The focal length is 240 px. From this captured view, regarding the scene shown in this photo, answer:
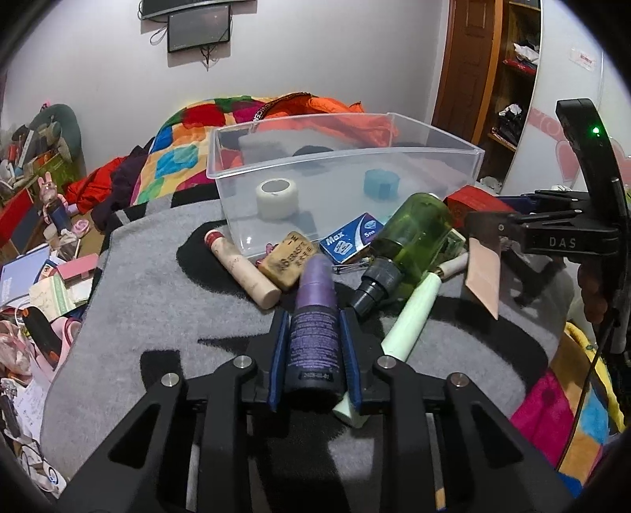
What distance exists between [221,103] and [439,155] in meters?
0.84

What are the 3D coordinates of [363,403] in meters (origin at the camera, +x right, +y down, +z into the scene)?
(0.014, 0.045, 0.062)

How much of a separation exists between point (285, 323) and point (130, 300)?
0.430 feet

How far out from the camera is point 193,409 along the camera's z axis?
0.06m

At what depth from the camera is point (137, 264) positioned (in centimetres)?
16.9

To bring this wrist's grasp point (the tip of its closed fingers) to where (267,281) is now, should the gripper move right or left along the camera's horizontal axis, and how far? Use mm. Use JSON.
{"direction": "left", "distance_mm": 29}

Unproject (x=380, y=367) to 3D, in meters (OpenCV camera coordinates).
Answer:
(0.021, 0.037, 0.072)

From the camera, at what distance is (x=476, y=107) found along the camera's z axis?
4.742 ft

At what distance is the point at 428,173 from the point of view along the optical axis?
188 mm

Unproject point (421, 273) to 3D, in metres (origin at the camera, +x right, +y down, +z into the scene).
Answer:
(0.065, 0.012, 0.139)

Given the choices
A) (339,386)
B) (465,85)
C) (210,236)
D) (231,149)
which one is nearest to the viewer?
(339,386)

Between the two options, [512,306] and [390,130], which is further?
[390,130]

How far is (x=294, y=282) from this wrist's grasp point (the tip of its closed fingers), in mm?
31

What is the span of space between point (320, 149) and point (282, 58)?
5.169 feet

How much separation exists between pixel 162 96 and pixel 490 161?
2.23 meters

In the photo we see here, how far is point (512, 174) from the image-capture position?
95.7 cm

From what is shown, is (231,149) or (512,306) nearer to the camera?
(512,306)

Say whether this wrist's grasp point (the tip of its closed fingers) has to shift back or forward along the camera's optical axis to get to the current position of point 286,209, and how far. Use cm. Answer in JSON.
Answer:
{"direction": "forward", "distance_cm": 3.4}

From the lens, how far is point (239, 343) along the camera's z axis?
0.407 ft

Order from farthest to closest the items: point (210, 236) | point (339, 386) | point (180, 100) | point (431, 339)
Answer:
point (180, 100) → point (210, 236) → point (431, 339) → point (339, 386)

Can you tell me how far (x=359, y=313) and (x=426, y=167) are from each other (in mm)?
138

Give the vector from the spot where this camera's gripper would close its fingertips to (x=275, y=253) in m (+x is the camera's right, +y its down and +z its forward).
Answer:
(-0.026, -0.035, 0.025)

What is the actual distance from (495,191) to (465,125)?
861 mm

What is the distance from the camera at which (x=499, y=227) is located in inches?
5.70

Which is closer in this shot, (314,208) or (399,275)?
(399,275)

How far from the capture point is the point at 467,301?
0.14 metres

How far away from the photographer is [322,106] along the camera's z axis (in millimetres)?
490
